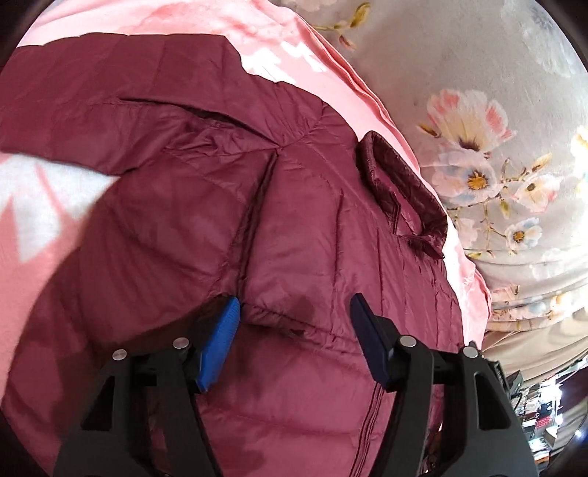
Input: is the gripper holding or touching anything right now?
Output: It doesn't seem to be holding anything, but the fingers are right over the maroon garment and may be touching it.
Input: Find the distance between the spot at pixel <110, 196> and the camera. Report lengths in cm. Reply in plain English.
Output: Close to 9.3 centimeters.
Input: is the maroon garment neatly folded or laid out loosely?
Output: It's laid out loosely, with one sleeve stretched out to the side and some wrinkles.
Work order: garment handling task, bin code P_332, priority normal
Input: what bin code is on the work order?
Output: The bin code is P_332.
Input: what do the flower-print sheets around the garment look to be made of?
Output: Soft woven fabric
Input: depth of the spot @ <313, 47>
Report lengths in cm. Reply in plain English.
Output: About 33.8 centimeters.
